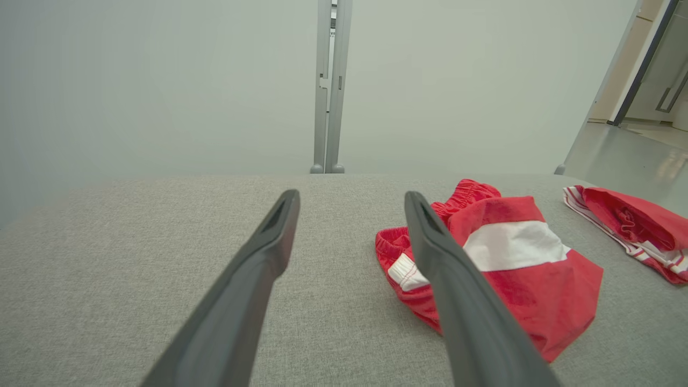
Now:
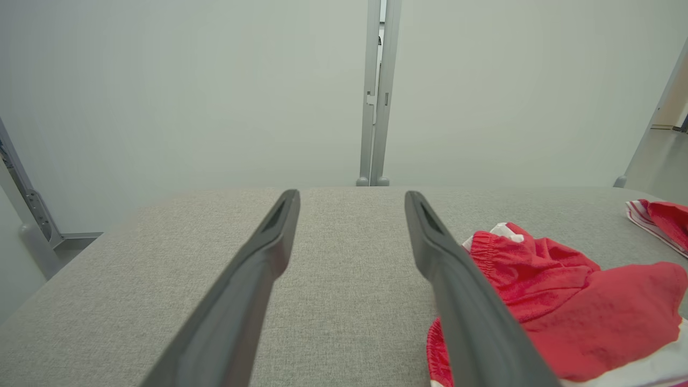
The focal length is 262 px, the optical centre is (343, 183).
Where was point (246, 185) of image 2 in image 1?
[189, 174]
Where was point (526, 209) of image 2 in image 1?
hidden
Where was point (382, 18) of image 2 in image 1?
[334, 2]
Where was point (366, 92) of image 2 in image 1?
[319, 75]
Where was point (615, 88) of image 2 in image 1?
[557, 82]
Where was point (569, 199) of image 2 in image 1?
[512, 185]
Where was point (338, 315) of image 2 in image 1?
[266, 315]
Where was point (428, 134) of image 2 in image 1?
[383, 121]
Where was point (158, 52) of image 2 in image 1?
[77, 20]
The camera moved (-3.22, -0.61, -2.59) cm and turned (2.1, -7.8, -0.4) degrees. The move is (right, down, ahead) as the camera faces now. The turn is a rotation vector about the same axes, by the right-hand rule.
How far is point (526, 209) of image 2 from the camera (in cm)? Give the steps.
Match in image 1: hidden, so can't triangulate
Depth ~ 43.3 cm
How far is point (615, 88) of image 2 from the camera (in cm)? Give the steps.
Match in image 1: (557, 82)
Lens distortion: too large to triangulate
Depth ~ 79.2 cm
